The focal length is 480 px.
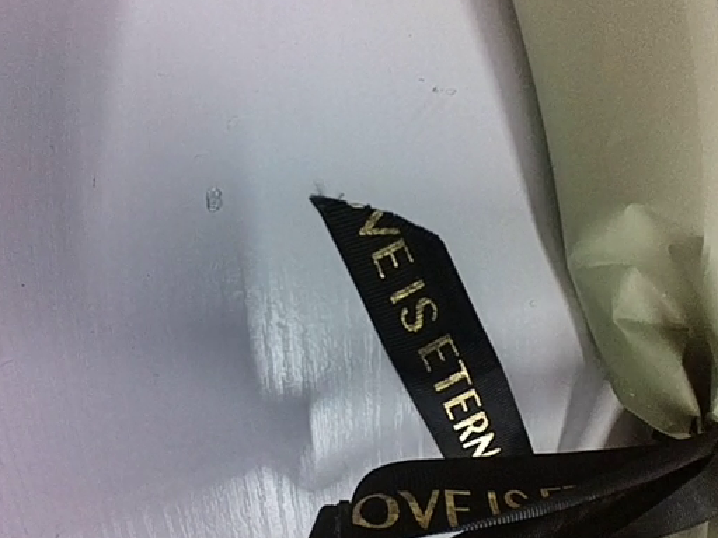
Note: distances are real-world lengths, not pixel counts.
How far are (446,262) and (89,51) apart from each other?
0.098 m

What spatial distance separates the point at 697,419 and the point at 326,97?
0.437 ft

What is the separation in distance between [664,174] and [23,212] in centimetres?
13.4

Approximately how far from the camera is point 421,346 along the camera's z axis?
0.119 metres

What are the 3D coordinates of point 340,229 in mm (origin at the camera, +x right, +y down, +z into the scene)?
(-4, -9, 108)

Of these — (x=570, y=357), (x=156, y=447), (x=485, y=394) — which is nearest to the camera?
(x=156, y=447)

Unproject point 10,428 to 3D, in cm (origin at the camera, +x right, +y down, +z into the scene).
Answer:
(-7.7, 3.5, 8.1)

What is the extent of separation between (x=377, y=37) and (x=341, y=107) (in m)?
0.021

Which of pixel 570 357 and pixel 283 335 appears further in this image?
pixel 570 357

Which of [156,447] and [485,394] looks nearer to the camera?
[156,447]

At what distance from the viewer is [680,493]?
0.298 ft

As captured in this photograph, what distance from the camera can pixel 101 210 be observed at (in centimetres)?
8.7

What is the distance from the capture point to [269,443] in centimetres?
10.7

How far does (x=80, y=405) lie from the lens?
88 mm

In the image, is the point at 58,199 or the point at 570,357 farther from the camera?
the point at 570,357

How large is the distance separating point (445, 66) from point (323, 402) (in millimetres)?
90

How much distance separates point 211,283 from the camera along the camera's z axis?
0.321 ft

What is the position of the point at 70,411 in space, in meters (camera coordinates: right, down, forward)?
(-0.062, 0.031, 0.087)

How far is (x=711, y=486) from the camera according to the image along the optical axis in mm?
92

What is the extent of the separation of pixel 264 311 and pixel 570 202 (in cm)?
7.8

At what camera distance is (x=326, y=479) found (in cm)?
11.4

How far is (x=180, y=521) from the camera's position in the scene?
99 millimetres

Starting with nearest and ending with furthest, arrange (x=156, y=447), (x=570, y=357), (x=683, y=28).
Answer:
1. (x=683, y=28)
2. (x=156, y=447)
3. (x=570, y=357)
